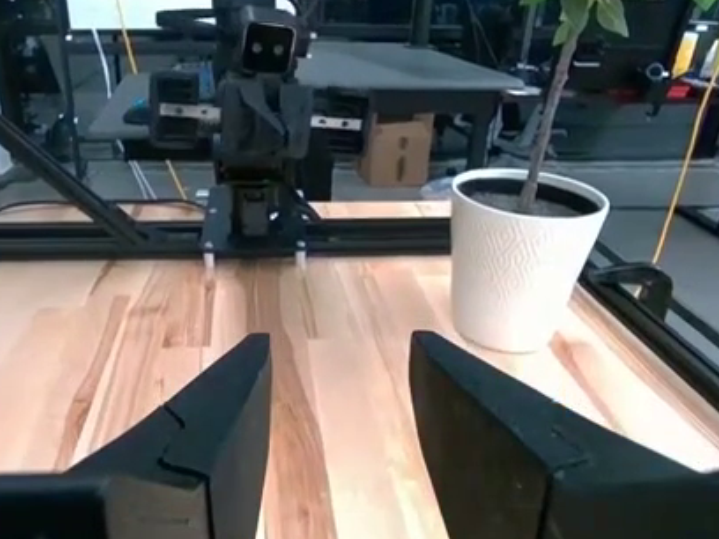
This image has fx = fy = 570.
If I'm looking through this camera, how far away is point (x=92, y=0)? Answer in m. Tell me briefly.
I'd estimate 2.584 metres.

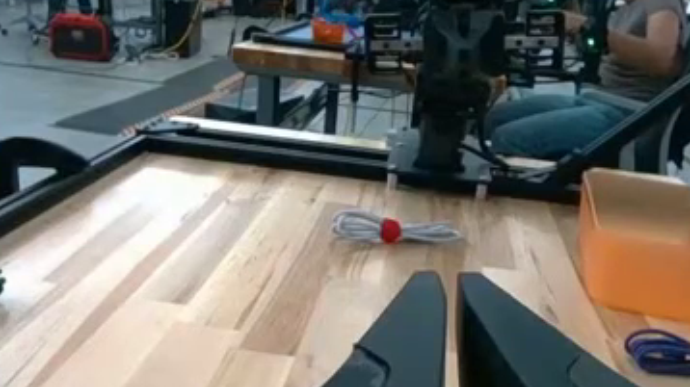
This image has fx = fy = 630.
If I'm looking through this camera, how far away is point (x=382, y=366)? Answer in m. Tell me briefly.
I'd estimate 0.071 metres.

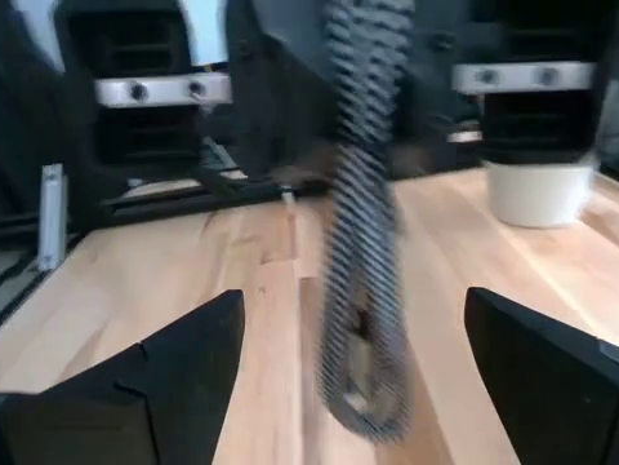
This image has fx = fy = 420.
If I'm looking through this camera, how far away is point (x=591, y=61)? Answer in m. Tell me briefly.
I'd estimate 0.097 metres.

